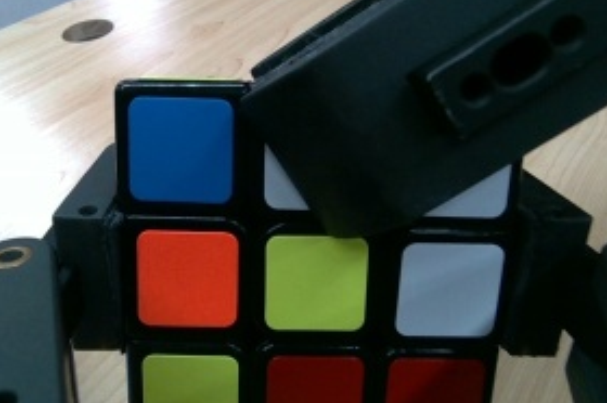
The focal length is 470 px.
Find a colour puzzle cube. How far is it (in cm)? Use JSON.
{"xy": [287, 323], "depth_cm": 7.8}
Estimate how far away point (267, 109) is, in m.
0.075
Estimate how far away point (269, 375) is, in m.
0.079
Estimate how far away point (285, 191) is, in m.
0.074
